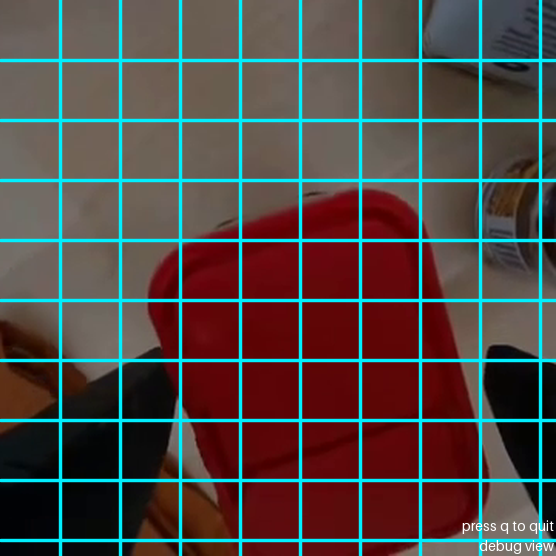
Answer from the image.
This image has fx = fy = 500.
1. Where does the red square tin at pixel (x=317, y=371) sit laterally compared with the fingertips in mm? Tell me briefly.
5 mm to the left, approximately.
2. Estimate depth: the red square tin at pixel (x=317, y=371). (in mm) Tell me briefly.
Around 82 mm.
